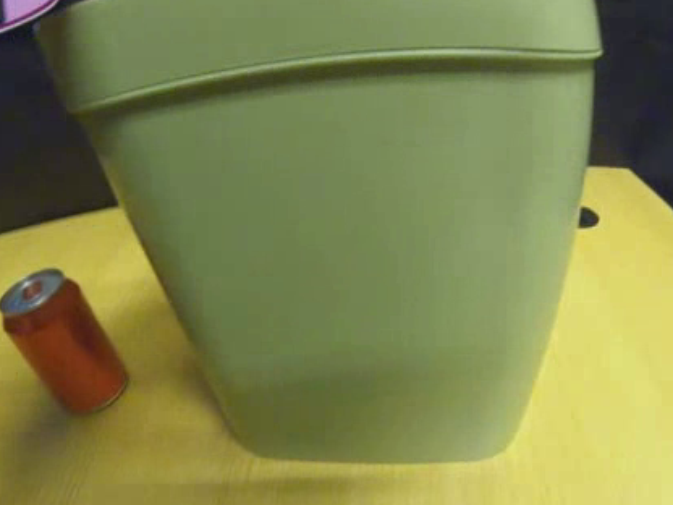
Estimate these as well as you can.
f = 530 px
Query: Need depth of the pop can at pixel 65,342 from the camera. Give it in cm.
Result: About 31.3 centimeters from the camera.
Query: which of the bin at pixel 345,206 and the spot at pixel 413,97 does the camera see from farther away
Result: The bin at pixel 345,206, it's more distant.
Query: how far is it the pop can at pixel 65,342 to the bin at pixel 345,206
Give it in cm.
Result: That's roughly 23.8 centimeters.
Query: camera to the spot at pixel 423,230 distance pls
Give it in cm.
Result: That's 19.1 centimeters.
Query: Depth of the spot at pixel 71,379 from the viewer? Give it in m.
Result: Close to 0.324 meters.
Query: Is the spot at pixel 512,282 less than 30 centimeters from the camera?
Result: yep
